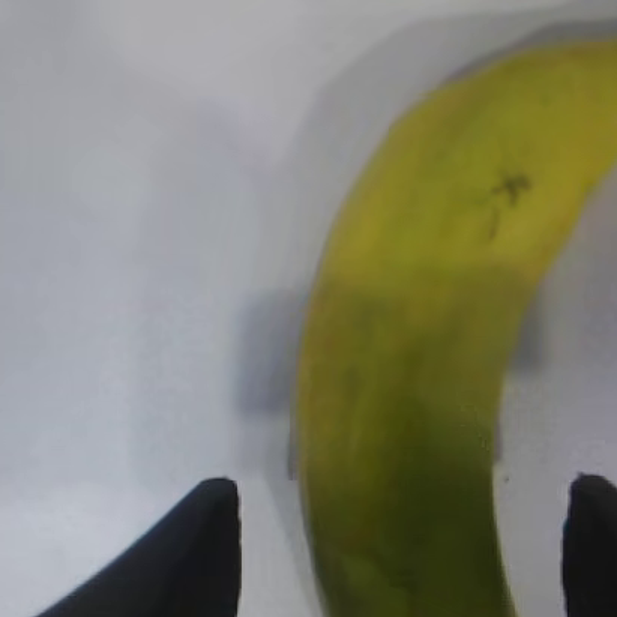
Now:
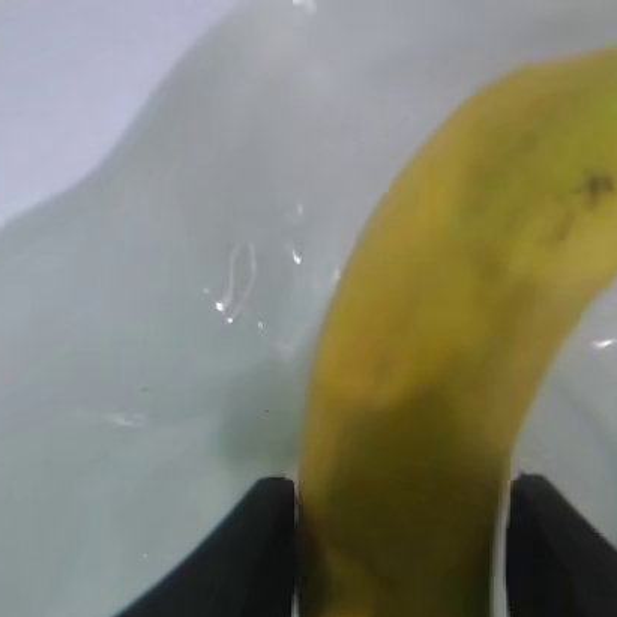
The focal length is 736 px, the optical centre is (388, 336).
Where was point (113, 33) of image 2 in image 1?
out of view
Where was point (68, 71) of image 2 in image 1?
out of view
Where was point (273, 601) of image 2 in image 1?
on the gripper
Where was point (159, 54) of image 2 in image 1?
out of view
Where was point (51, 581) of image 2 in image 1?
out of view
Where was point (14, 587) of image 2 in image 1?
out of view
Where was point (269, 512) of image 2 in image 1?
on the gripper
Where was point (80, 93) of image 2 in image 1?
out of view
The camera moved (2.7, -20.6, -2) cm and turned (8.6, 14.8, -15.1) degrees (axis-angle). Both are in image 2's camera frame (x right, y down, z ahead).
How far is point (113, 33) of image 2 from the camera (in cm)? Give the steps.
Match in image 1: out of view, so can't triangulate
Depth: about 14.5 cm
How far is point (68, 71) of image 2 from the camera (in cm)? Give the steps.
Match in image 1: out of view, so can't triangulate
Depth: about 14.3 cm
